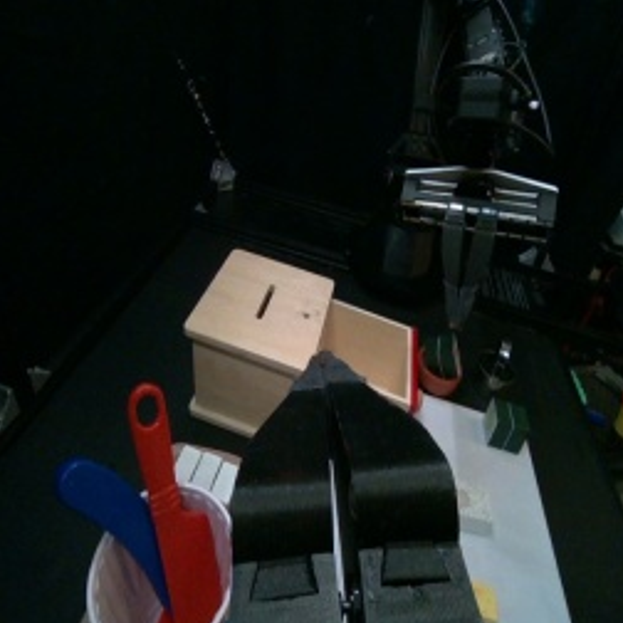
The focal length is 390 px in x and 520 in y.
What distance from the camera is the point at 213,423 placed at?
0.47 meters

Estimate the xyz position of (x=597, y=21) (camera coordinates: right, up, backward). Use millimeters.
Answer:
(540, 413, -725)

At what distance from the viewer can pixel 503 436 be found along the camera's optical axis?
1.653ft

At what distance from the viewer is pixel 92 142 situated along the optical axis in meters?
0.50

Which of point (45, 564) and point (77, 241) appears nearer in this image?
point (45, 564)

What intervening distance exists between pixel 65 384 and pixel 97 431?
0.251ft

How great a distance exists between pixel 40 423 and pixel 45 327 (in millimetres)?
91

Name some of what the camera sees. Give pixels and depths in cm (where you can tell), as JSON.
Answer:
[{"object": "drawer", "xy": [377, 357], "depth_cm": 56.7}, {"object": "red cup", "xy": [441, 384]}]

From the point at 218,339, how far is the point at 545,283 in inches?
28.81

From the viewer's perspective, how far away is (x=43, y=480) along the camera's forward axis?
402 mm

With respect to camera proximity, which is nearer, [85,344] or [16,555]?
[16,555]

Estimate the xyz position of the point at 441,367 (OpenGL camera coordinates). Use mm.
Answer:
(193, -62, -574)

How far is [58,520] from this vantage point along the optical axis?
0.38 meters

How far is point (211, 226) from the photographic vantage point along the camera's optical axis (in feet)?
2.43

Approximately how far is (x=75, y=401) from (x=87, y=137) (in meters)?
0.25

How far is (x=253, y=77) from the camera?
0.83 metres

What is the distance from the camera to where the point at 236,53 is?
2.678ft
